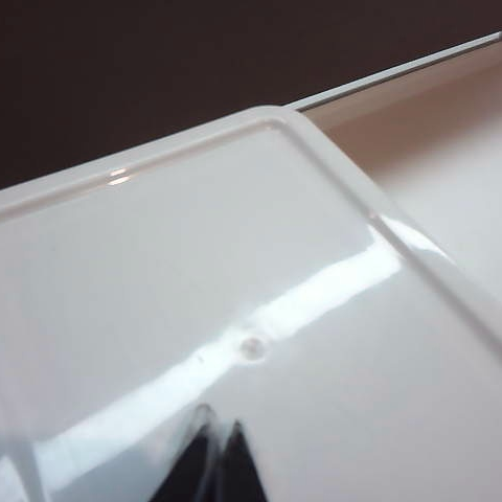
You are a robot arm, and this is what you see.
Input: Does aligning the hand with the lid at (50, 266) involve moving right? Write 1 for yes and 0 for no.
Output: 0
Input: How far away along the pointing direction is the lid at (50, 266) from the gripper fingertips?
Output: 44 mm from the fingertips.
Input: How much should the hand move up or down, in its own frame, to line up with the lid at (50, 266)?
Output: Target offset 15 mm up.
